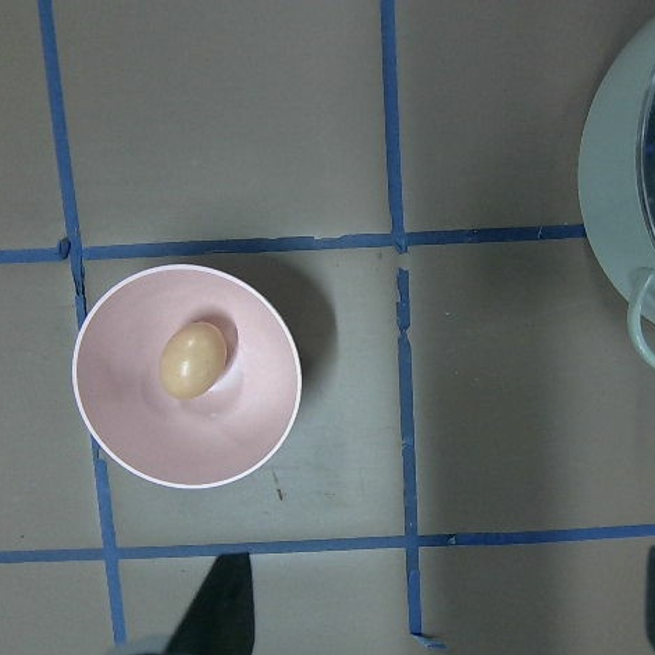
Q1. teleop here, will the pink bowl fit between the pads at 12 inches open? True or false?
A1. true

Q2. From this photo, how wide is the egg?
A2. 2.1 inches

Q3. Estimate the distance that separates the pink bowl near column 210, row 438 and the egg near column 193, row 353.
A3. 2.7 inches

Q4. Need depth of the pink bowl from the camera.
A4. 18.6 inches

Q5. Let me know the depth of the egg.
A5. 17.6 inches

